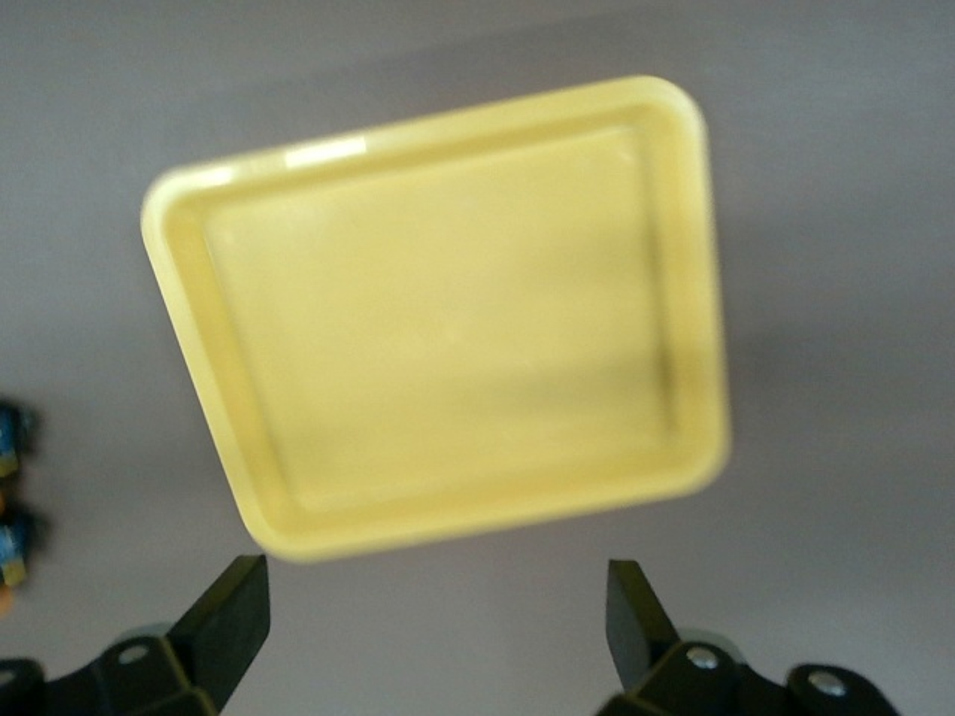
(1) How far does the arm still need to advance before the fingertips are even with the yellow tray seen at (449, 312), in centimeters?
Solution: roughly 23 centimeters
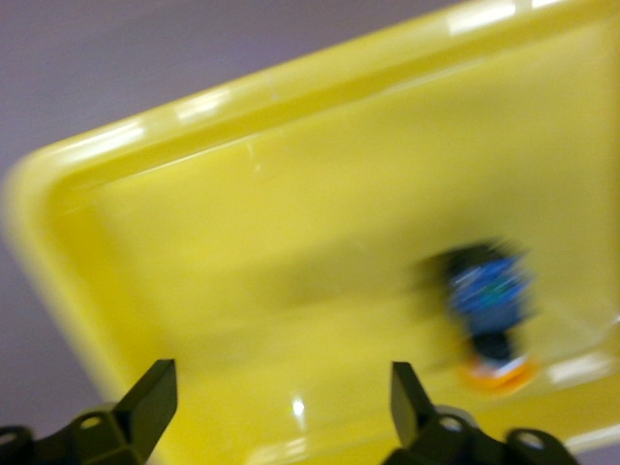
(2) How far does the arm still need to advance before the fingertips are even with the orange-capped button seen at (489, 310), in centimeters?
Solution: roughly 3 centimeters
